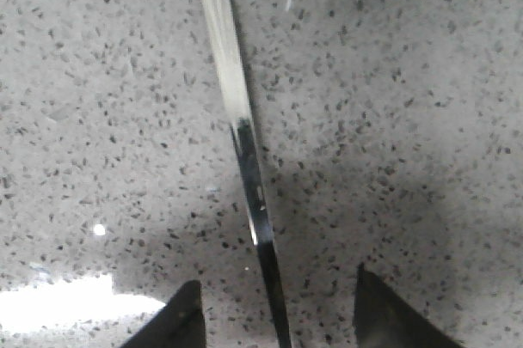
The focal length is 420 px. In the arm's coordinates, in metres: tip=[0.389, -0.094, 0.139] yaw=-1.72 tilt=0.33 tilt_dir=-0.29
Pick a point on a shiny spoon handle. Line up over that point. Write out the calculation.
Shiny spoon handle: at (245, 150)
Going straight down, the gripper lands at: (278, 282)
Error right in the image ~ -0.010 m
Error up in the image ~ 0.045 m
Image right, in the arm's axes = (cos(yaw), sin(yaw)) = (cos(-1.72), sin(-1.72)) = (-0.149, -0.989)
Image up, in the arm's axes = (-sin(yaw), cos(yaw)) = (0.989, -0.149)
Move = error right * image right + error up * image up = -0.010 * (-0.149, -0.989) + 0.045 * (0.989, -0.149) = (0.046, 0.003) m
Target = tip + move = (0.389, -0.094) + (0.046, 0.003) = (0.435, -0.091) m
Length of the move = sqrt(0.046**2 + 0.003**2) = 0.046 m
Lined up before moving (within 0.02 m)? 0.046 >= 0.02, so no
